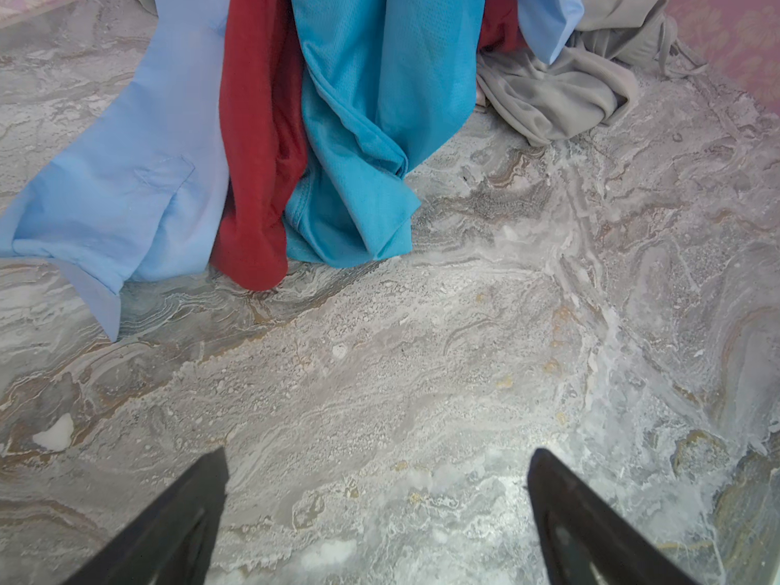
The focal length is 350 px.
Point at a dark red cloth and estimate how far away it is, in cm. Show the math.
Position in the image: (255, 153)
Edges: (220, 125), (305, 130)
Apparent span = sqrt((305 - 220)^2 + (130 - 125)^2) = 85 px
True span ≈ 4.9 cm
Depth = focal length * true span / apparent span = 350 * 4.9 / 85 = 20.2 cm
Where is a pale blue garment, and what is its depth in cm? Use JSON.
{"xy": [127, 190], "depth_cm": 23.6}
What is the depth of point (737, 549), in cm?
24.5
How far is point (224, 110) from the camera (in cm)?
20.2
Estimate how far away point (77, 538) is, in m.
0.197
